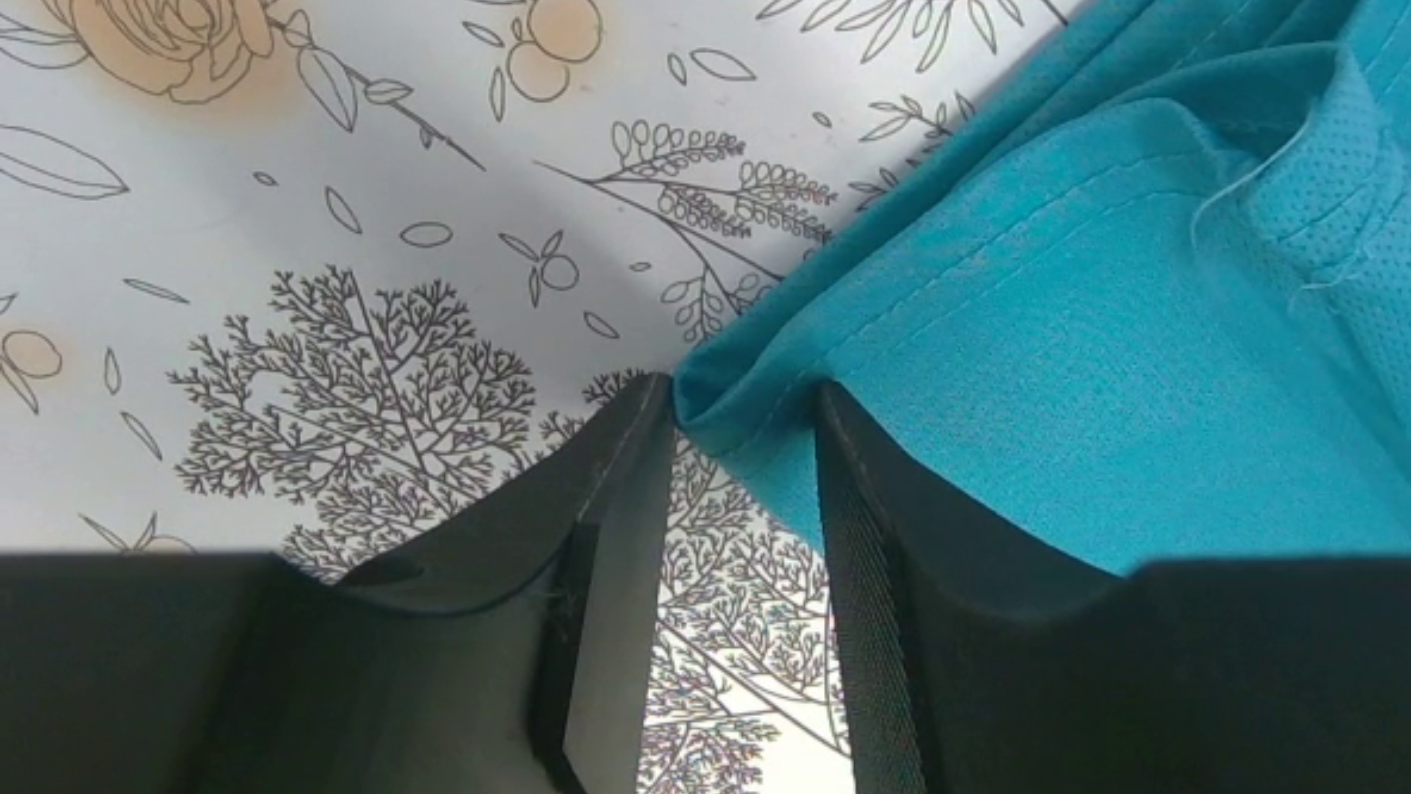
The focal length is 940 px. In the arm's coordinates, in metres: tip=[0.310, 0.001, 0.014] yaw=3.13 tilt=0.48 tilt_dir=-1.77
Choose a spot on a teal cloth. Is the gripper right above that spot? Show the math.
Teal cloth: pixel (1195, 304)
Where the gripper would land: (735, 400)
Gap right in the picture ~ 0.070 m
Gap up in the picture ~ 0.018 m
Picture right, in the arm's axes = (cos(yaw), sin(yaw)) = (cos(3.13), sin(3.13)) = (-1.000, 0.012)
Picture up, in the arm's axes = (-sin(yaw), cos(yaw)) = (-0.012, -1.000)
Move = gap right * picture right + gap up * picture up = 0.070 * (-1.000, 0.012) + 0.018 * (-0.012, -1.000) = (-0.070, -0.017) m
Goal = tip + move = (0.310, 0.001) + (-0.070, -0.017) = (0.240, -0.016) m
Distance to move = sqrt((-0.070)**2 + (-0.017)**2) = 0.072 m
Lined up (within 0.02 m)? 0.072 >= 0.02, so no
